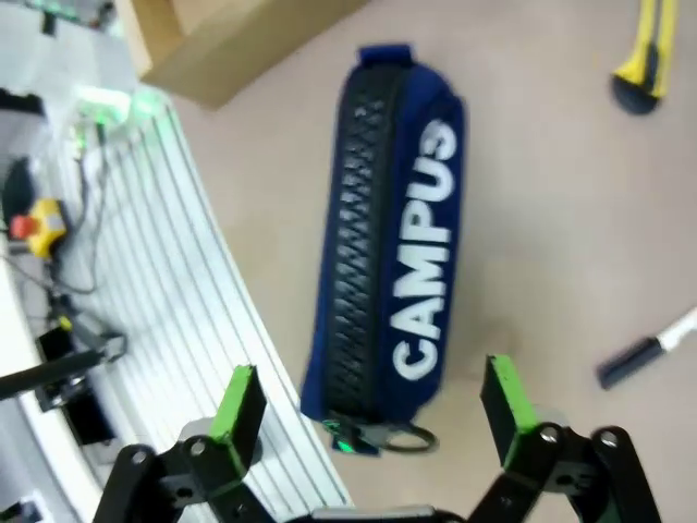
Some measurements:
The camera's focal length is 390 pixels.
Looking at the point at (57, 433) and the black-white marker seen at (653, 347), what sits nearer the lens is the black-white marker seen at (653, 347).
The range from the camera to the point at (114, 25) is 50 cm.
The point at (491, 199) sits 24 cm from the camera.
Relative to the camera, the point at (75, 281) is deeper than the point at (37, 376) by 25 cm.
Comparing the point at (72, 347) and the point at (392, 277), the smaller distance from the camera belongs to the point at (392, 277).
